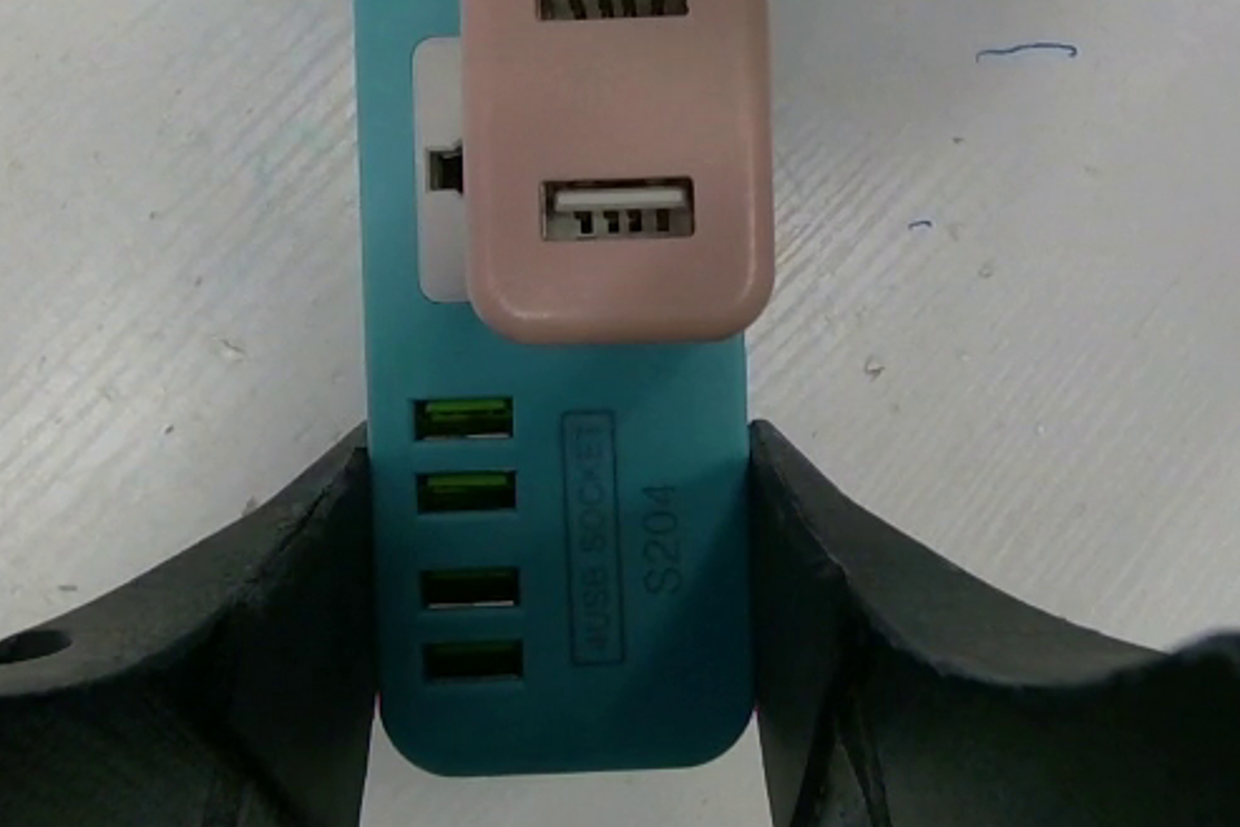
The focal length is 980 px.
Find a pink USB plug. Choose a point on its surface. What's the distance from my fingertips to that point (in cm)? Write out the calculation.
Where the fingertips would meet: at (575, 434), depth ~ 14.8 cm
Pink USB plug: at (617, 36), depth ~ 7.9 cm
Ahead = object depth - fingertip depth = 7.9 - 14.8 = -6.9 cm
Right of the fingertips ~ 0.7 cm
Down from the fingertips ~ -4.3 cm
Total distance = sqrt(ahead**2 + right**2 + down**2) = sqrt((-6.9)**2 + 0.7**2 + (-4.3)**2) = 8.2 cm
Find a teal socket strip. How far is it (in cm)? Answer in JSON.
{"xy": [559, 488], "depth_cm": 12.3}
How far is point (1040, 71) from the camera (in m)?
0.208
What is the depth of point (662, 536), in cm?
12.4
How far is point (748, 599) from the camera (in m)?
0.124
